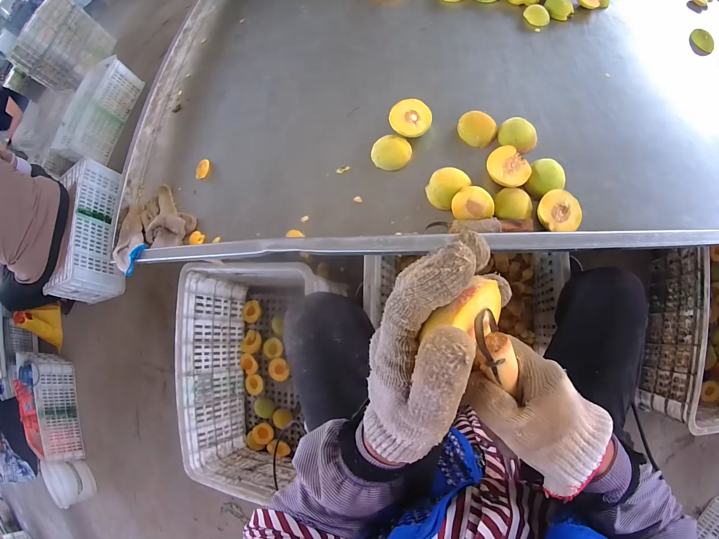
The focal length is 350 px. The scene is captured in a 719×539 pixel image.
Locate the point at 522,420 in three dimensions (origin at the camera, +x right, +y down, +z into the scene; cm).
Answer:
(9.7, 9.5, 18.3)

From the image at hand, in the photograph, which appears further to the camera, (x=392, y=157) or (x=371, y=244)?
(x=392, y=157)

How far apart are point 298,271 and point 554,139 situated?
19.77 inches

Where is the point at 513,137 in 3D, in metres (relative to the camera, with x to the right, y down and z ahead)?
(0.218, -0.190, 0.440)

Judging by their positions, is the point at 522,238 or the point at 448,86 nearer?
the point at 522,238

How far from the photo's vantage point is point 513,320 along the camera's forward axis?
77.7 centimetres

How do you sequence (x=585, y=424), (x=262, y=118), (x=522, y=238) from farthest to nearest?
(x=262, y=118) → (x=522, y=238) → (x=585, y=424)

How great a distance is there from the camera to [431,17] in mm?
542

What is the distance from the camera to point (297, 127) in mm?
573

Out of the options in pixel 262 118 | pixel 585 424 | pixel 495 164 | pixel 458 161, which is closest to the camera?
pixel 585 424

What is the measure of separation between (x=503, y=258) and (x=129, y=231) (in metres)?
0.844

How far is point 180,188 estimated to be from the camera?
2.077ft

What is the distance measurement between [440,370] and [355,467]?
13.4 centimetres

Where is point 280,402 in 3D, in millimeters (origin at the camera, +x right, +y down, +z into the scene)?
(-225, 366, 894)

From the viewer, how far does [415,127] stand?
0.472 metres

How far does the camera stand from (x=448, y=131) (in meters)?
0.490

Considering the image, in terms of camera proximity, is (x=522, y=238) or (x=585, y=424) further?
(x=522, y=238)

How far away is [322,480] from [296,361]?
0.207 metres

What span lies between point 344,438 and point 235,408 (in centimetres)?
77.3

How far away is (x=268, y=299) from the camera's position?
3.140ft

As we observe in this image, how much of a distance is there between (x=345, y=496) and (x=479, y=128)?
1.581 ft

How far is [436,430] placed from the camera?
18.9cm

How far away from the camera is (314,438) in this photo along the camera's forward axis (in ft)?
0.948
